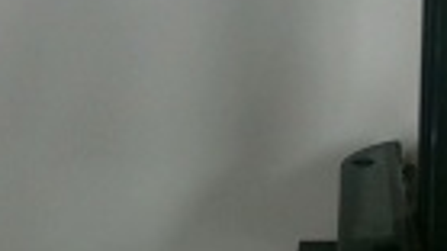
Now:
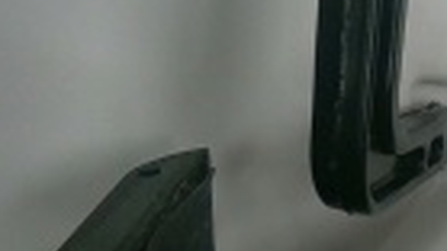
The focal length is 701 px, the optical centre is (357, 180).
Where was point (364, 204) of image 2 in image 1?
moved
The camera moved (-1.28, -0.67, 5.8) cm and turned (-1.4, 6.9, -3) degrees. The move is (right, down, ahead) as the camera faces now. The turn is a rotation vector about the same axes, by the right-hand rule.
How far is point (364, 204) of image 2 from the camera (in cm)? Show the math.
Match in image 1: it moved, so can't triangulate
Depth: about 8.1 cm
